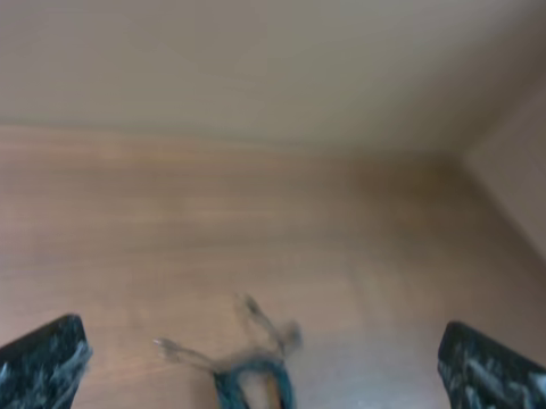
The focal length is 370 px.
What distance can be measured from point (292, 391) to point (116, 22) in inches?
20.25

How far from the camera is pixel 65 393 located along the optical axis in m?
0.085

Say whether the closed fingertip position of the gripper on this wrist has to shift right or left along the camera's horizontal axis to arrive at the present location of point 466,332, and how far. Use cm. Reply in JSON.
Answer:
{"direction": "right", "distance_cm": 4.7}

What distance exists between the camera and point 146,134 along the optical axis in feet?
2.053

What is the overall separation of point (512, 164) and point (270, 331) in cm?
81.1

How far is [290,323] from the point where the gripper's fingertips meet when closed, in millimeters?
427

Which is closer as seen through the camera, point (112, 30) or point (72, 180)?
point (112, 30)

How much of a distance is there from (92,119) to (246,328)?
0.396 m

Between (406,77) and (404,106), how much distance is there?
7.7cm

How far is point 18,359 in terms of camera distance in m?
0.069

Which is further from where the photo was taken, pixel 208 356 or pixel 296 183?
pixel 296 183

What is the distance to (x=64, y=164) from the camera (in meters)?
0.533

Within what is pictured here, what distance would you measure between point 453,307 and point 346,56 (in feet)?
1.545

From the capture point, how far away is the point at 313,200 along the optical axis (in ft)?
2.257

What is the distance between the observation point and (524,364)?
70 millimetres

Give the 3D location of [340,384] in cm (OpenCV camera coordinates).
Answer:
(8.6, 23.1, 47.0)

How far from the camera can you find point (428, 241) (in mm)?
738

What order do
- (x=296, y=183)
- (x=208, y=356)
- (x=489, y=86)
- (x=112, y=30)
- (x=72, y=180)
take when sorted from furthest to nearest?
(x=489, y=86) → (x=296, y=183) → (x=72, y=180) → (x=112, y=30) → (x=208, y=356)

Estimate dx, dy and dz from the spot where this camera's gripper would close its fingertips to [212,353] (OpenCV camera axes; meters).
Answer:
(-0.070, 0.144, 0.340)

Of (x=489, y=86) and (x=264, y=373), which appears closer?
(x=264, y=373)

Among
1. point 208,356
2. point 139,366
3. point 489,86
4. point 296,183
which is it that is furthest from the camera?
point 489,86

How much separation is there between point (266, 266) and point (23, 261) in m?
0.310

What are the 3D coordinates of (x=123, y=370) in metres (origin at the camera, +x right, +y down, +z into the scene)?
(-0.159, 0.178, 0.388)

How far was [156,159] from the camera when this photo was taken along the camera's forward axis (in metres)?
0.609

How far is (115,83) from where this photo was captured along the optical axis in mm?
536

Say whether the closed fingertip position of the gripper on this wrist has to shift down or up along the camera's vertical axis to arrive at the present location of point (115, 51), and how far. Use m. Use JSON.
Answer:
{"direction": "up", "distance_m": 0.244}

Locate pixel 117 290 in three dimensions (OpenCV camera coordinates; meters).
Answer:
(-0.188, 0.104, 0.442)
